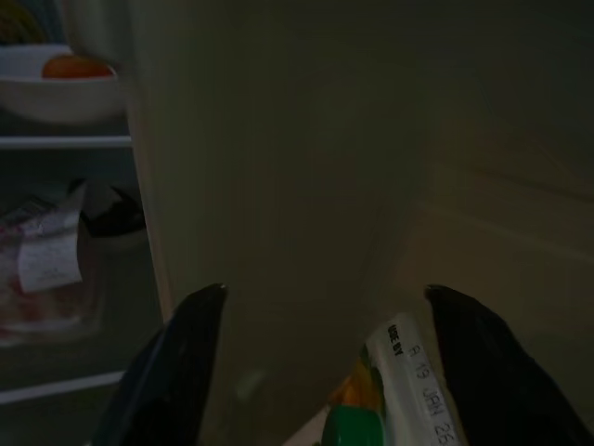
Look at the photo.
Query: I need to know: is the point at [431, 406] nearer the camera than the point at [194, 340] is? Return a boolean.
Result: False
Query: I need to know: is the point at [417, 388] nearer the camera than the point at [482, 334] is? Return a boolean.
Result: False
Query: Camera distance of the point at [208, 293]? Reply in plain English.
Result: 10.1 cm, roughly.
